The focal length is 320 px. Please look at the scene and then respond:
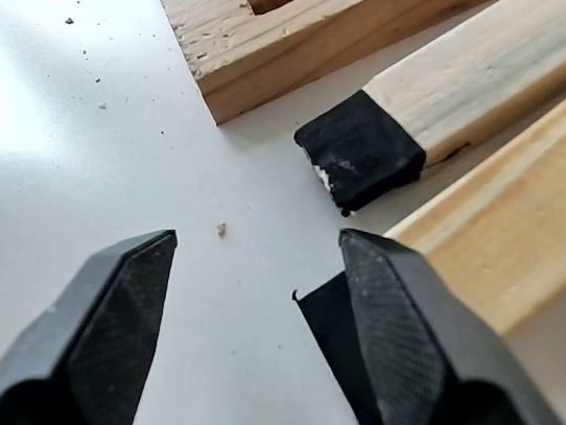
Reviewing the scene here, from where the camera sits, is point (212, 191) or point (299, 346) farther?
point (212, 191)

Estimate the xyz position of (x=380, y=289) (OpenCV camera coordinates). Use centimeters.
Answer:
(2.2, 1.7, 7.1)

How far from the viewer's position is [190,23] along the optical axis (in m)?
0.129

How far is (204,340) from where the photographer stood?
0.101 meters

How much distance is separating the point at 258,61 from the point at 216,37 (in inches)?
0.76

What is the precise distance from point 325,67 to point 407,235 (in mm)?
83

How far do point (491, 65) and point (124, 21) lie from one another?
0.183 m

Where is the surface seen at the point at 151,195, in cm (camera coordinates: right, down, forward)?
(-5.4, -0.7, 12.8)

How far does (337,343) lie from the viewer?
0.310ft

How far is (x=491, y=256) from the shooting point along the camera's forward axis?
0.084 metres

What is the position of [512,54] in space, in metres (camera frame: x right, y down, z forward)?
(0.073, -0.050, 0.105)

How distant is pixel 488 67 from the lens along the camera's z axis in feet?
0.342

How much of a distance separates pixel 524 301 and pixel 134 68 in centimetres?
18.5

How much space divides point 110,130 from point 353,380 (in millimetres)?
145

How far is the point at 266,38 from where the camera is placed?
118 mm

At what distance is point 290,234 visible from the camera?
11.2cm

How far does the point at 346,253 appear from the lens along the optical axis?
9.1 centimetres

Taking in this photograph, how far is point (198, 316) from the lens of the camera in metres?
0.105

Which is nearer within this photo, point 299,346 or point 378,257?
point 378,257

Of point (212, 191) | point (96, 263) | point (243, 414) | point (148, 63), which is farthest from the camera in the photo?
point (148, 63)

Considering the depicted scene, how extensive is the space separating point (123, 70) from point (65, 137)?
4.5 cm

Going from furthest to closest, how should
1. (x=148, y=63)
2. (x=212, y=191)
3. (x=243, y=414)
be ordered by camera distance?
1. (x=148, y=63)
2. (x=212, y=191)
3. (x=243, y=414)

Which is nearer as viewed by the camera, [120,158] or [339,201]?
[339,201]
